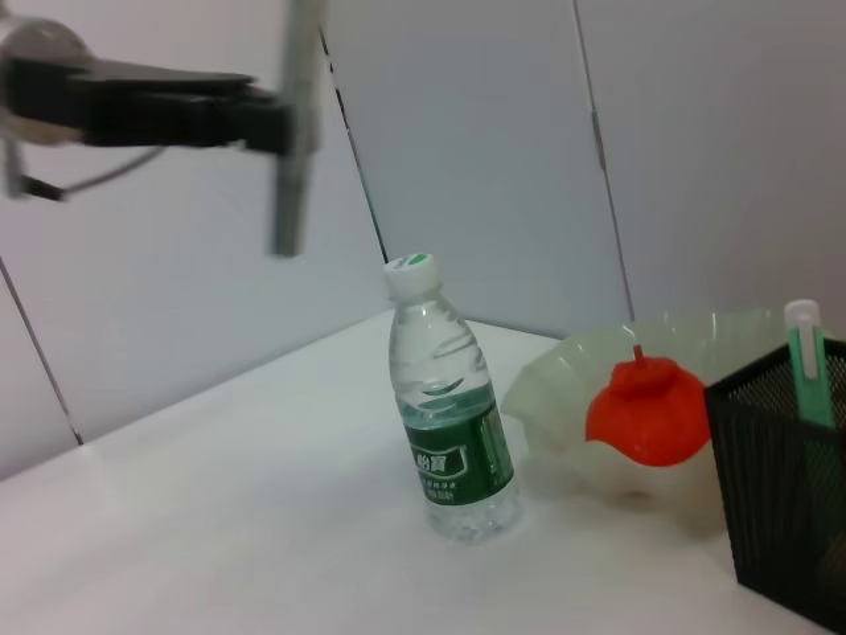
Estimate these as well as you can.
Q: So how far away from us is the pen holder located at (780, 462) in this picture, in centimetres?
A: 34.7
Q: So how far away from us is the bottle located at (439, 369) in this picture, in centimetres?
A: 46.8
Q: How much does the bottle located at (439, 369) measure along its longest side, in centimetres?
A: 18.3
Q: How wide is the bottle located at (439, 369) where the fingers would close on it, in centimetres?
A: 5.7
